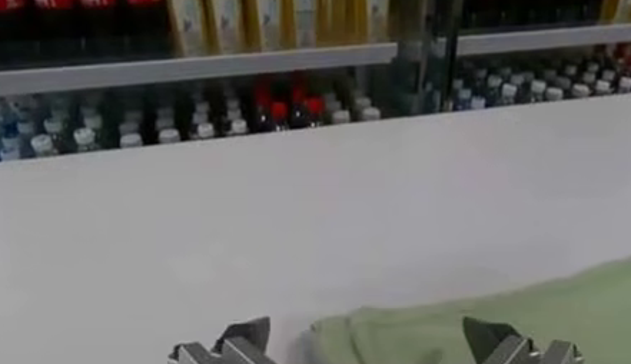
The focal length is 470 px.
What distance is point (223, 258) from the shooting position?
11.59 inches

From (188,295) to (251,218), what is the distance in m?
0.08

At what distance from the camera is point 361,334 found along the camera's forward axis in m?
0.24

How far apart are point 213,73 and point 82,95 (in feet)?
1.15

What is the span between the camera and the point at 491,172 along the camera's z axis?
377 millimetres

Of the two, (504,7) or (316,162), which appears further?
(504,7)

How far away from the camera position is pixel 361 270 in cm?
28.2

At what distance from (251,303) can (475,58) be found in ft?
3.87

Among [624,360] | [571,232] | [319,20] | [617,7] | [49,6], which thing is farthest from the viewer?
[617,7]

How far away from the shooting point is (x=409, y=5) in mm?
911

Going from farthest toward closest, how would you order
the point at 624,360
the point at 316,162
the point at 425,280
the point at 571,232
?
the point at 316,162 > the point at 571,232 > the point at 425,280 > the point at 624,360

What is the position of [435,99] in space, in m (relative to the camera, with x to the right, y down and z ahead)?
(0.247, -0.167, 0.960)

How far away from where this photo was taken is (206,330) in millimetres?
246

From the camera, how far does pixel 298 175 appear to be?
0.38m

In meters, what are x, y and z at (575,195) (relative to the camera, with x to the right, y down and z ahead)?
(0.200, 0.010, 0.348)

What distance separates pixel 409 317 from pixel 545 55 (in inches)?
51.87

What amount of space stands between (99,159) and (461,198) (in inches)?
11.71

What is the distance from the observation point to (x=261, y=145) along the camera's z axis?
0.42m

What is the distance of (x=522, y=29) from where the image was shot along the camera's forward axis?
1040 millimetres

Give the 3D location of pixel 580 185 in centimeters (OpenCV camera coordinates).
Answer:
(21.0, 0.3, 36.0)

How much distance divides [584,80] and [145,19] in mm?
1068

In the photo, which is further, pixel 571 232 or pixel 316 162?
pixel 316 162

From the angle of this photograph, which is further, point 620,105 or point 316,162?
point 620,105
